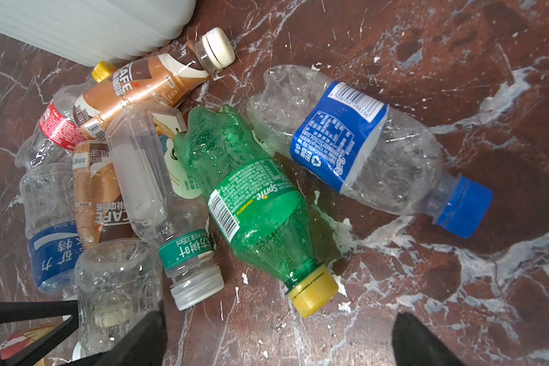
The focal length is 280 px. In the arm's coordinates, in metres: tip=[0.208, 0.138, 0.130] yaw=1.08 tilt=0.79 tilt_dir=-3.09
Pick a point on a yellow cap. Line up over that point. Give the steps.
Yellow cap: pixel (314, 291)
Where the gripper would land: (351, 270)
Offset right in the picture ≈ -0.014 m
Offset up in the picture ≈ -0.006 m
Picture right, in the arm's axes = (cos(yaw), sin(yaw)) = (cos(1.08), sin(1.08)) = (0.471, 0.882)
Picture up, in the arm's axes = (-sin(yaw), cos(yaw)) = (-0.882, 0.471)
Move = offset right × picture right + offset up × picture up = -0.014 × (0.471, 0.882) + (-0.006) × (-0.882, 0.471) = (-0.001, -0.015) m
New position = tip + move = (0.208, 0.138) + (-0.001, -0.015) = (0.207, 0.123) m
Length of the move = √((-0.001)² + (-0.015)²) = 0.015 m
Lined up before moving (within 0.02 m)? 0.015 < 0.02, so yes
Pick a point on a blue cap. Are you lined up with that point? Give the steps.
Blue cap: pixel (460, 217)
Where the gripper would land: (351, 270)
Offset right in the picture ≈ 0.067 m
Offset up in the picture ≈ 0.034 m
Picture right, in the arm's axes = (cos(yaw), sin(yaw)) = (cos(1.08), sin(1.08)) = (0.471, 0.882)
Picture up, in the arm's axes = (-sin(yaw), cos(yaw)) = (-0.882, 0.471)
Move = offset right × picture right + offset up × picture up = 0.067 × (0.471, 0.882) + 0.034 × (-0.882, 0.471) = (0.002, 0.075) m
New position = tip + move = (0.208, 0.138) + (0.002, 0.075) = (0.210, 0.213) m
Length of the move = √(0.002² + 0.075²) = 0.075 m
Lined up (within 0.02 m)? 0.075 ≥ 0.02, so no
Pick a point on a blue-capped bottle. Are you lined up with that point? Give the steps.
Blue-capped bottle: pixel (369, 150)
Where the gripper would land: (351, 270)
Offset right in the picture ≈ 0.022 m
Offset up in the picture ≈ 0.074 m
Picture right, in the arm's axes = (cos(yaw), sin(yaw)) = (cos(1.08), sin(1.08)) = (0.471, 0.882)
Picture up, in the arm's axes = (-sin(yaw), cos(yaw)) = (-0.882, 0.471)
Move = offset right × picture right + offset up × picture up = 0.022 × (0.471, 0.882) + 0.074 × (-0.882, 0.471) = (-0.055, 0.054) m
New position = tip + move = (0.208, 0.138) + (-0.055, 0.054) = (0.153, 0.192) m
Length of the move = √((-0.055)² + 0.054²) = 0.077 m
Lined up (within 0.02 m)? 0.077 ≥ 0.02, so no
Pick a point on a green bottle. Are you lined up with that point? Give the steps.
Green bottle: pixel (257, 203)
Where the gripper would land: (351, 270)
Offset right in the picture ≈ -0.045 m
Offset up in the picture ≈ 0.043 m
Picture right, in the arm's axes = (cos(yaw), sin(yaw)) = (cos(1.08), sin(1.08)) = (0.471, 0.882)
Picture up, in the arm's axes = (-sin(yaw), cos(yaw)) = (-0.882, 0.471)
Move = offset right × picture right + offset up × picture up = -0.045 × (0.471, 0.882) + 0.043 × (-0.882, 0.471) = (-0.059, -0.019) m
New position = tip + move = (0.208, 0.138) + (-0.059, -0.019) = (0.149, 0.119) m
Length of the move = √((-0.059)² + (-0.019)²) = 0.062 m
Lined up (within 0.02 m)? 0.062 ≥ 0.02, so no
